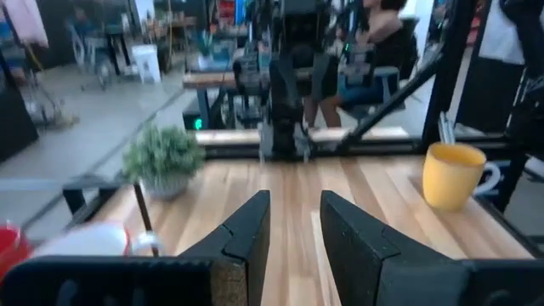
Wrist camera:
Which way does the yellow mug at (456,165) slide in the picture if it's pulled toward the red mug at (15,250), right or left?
left

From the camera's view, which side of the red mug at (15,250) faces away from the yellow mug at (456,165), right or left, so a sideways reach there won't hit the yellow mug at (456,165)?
left

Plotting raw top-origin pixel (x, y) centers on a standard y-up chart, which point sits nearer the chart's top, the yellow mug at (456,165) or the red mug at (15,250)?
the red mug

